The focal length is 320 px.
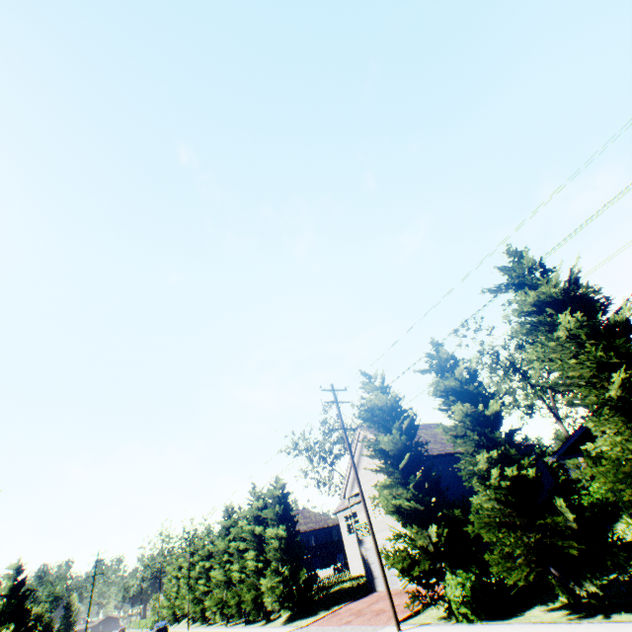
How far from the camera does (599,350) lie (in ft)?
34.7

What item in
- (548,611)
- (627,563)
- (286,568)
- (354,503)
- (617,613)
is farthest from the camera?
(354,503)

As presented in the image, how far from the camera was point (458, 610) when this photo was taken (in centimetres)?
1400

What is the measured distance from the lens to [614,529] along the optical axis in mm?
17234

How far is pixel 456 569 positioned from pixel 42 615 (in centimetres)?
4619

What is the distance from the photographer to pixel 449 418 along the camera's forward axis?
1405 cm

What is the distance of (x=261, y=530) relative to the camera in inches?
1264

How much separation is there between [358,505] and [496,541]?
25513 mm

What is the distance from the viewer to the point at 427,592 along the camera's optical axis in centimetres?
1375

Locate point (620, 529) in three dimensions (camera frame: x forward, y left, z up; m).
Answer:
(16.89, -16.28, -11.43)

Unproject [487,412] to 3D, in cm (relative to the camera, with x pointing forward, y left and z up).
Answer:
(1326, -719, -404)

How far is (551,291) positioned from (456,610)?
13.3m

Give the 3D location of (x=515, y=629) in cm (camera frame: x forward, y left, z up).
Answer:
(1014, -642, -1006)

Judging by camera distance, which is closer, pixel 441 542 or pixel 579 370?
pixel 579 370

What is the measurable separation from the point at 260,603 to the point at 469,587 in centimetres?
2717

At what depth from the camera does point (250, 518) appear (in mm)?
33500

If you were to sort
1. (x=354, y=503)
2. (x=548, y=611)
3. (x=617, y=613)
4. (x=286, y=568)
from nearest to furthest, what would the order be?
(x=617, y=613) < (x=548, y=611) < (x=286, y=568) < (x=354, y=503)

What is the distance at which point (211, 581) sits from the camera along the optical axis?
148ft

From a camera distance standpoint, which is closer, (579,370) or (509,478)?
(579,370)

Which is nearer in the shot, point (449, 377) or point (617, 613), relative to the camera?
point (617, 613)

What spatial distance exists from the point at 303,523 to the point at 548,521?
6059 cm

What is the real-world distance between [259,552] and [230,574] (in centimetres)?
667

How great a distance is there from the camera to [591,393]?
1028cm
